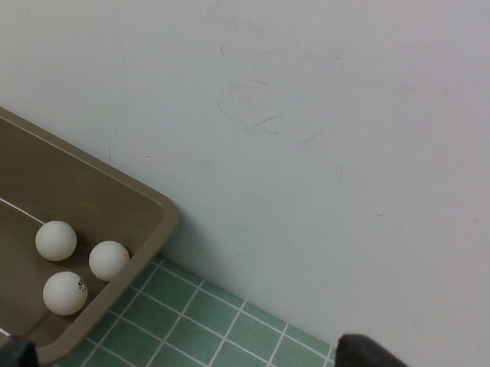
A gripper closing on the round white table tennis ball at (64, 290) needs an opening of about 0.039 meters.
